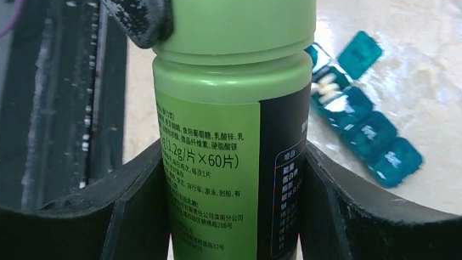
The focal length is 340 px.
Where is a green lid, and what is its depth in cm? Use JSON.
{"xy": [238, 16], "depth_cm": 7.8}
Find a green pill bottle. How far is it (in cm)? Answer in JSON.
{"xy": [233, 67], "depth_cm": 8.4}
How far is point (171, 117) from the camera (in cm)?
9.4
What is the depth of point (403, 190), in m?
0.285
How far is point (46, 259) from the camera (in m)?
0.051
